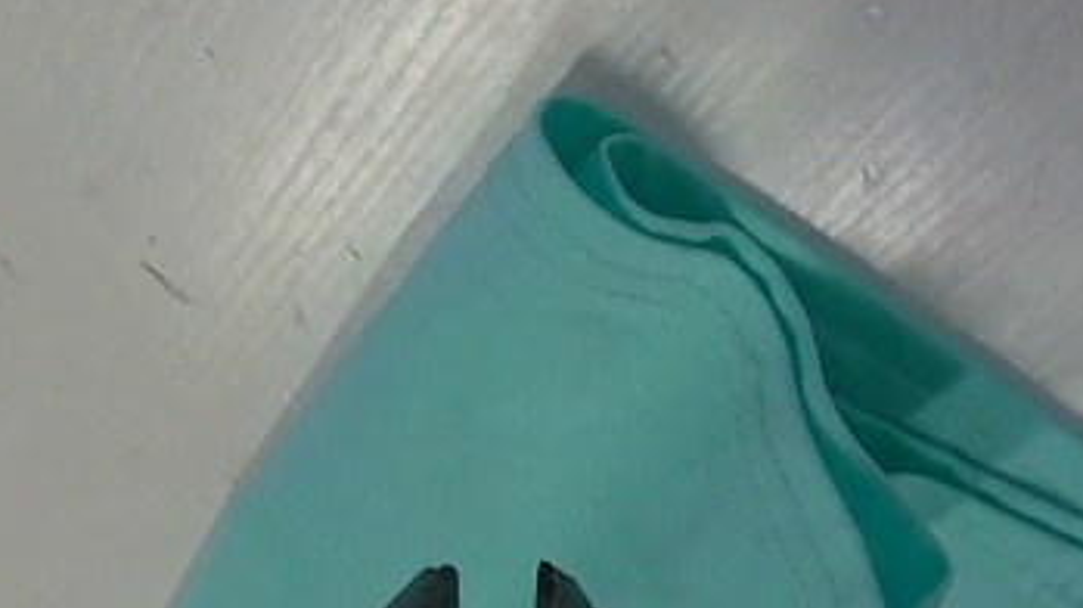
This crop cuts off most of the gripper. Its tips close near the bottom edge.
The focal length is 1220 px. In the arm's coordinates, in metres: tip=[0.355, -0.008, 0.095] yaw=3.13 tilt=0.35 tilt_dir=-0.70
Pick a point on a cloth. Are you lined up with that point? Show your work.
Cloth: pixel (873, 566)
Spot straight below the gripper: (628, 306)
Offset right in the picture ~ 0.046 m
Offset up in the picture ~ -0.017 m
Picture right, in the arm's axes = (cos(yaw), sin(yaw)) = (cos(3.13), sin(3.13)) = (-1.000, 0.012)
Picture up, in the arm's axes = (-sin(yaw), cos(yaw)) = (-0.012, -1.000)
Move = offset right * picture right + offset up * picture up = 0.046 * (-1.000, 0.012) + (-0.017) * (-0.012, -1.000) = (-0.046, 0.018) m
Goal = tip + move = (0.355, -0.008) + (-0.046, 0.018) = (0.309, 0.010) m
Distance to move = sqrt((-0.046)**2 + 0.018**2) = 0.049 m
Lined up (within 0.02 m)? 0.049 >= 0.02, so no
